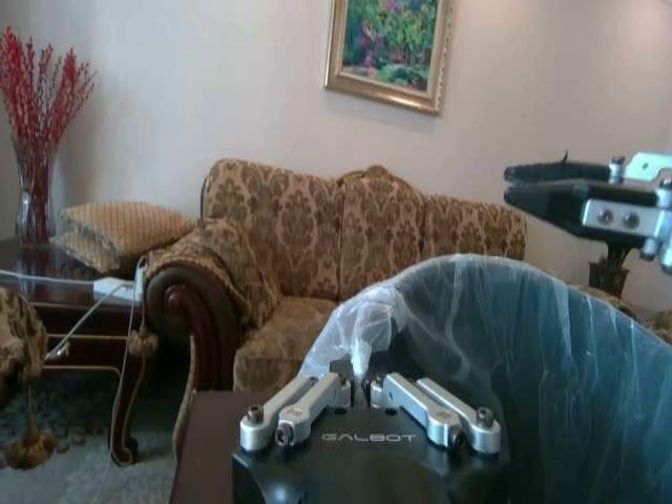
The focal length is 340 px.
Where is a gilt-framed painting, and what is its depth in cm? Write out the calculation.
Pixel: (389, 44)
Edge pixels: (330, 44), (446, 57)
Apparent size = √((446 - 330)² + (57 - 44)²) = 117 px
Physical size ≈ 79.8 cm
Depth = focal length × physical size / apparent size = 340 × 79.8 / 117 = 231.9 cm
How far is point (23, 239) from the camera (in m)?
1.660
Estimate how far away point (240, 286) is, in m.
1.410
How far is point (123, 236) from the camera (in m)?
1.480
